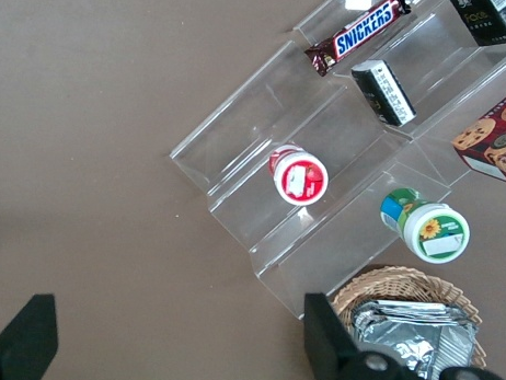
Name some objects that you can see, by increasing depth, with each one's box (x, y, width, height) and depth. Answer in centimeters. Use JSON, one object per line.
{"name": "green lidded white jar", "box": [381, 188, 89, 76], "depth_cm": 37.2}
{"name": "wicker basket", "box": [333, 267, 153, 101], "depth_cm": 61.2}

